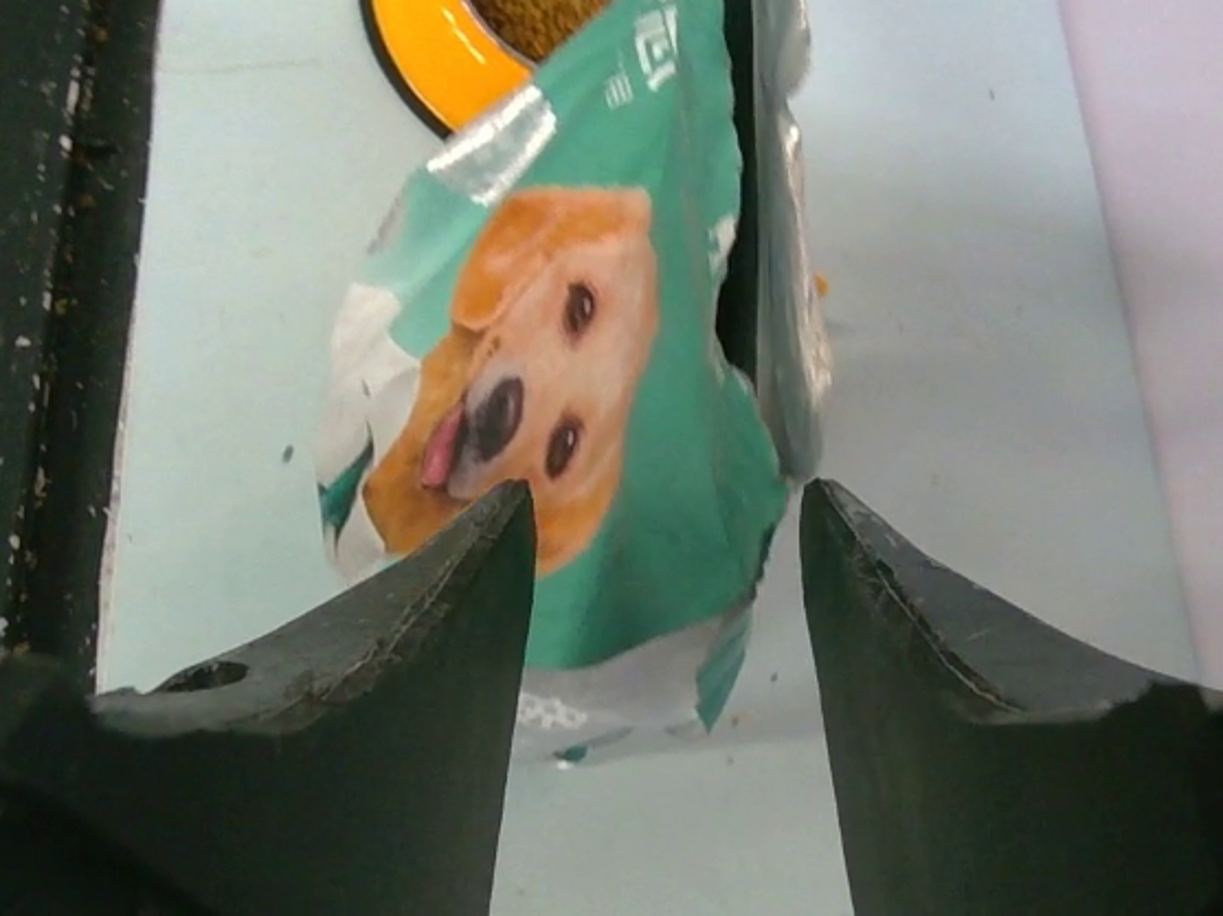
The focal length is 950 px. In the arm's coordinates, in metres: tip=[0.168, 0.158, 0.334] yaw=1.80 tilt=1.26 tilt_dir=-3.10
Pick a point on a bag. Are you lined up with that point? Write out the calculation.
Bag: at (613, 192)
Going straight down, the gripper lands at: (312, 633)
Gap right in the picture ≈ 0.012 m
Gap up in the picture ≈ 0.083 m
Picture right, in the arm's axes = (cos(yaw), sin(yaw)) = (cos(1.80), sin(1.80)) = (-0.227, 0.974)
Picture up, in the arm's axes = (-sin(yaw), cos(yaw)) = (-0.974, -0.227)
Move = gap right * picture right + gap up * picture up = 0.012 * (-0.227, 0.974) + 0.083 * (-0.974, -0.227) = (-0.084, -0.007) m
Goal = tip + move = (0.168, 0.158) + (-0.084, -0.007) = (0.084, 0.151) m
Distance to move = sqrt((-0.084)^2 + (-0.007)^2) = 0.084 m
Lined up (within 0.02 m)? 0.084 >= 0.02, so no
